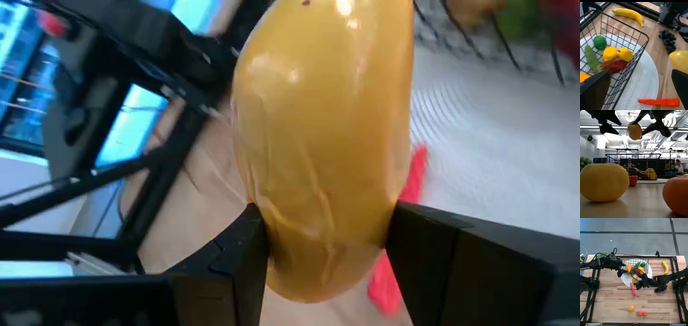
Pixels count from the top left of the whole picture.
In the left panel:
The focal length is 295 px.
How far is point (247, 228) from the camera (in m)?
0.081
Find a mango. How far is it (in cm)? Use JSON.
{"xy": [322, 135], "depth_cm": 7.7}
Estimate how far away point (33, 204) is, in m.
0.413
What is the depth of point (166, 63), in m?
0.434
